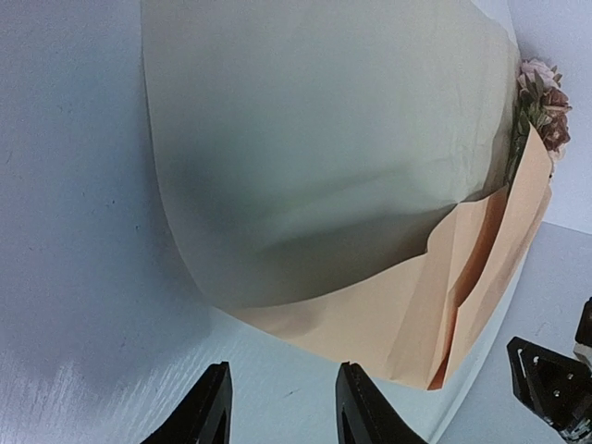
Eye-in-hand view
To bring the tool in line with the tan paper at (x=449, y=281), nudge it right.
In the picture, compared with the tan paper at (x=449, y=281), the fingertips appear lower.
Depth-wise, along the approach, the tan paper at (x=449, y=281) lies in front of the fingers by 14.3 centimeters.
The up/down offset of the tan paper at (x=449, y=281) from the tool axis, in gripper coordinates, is 7.5 centimeters down.
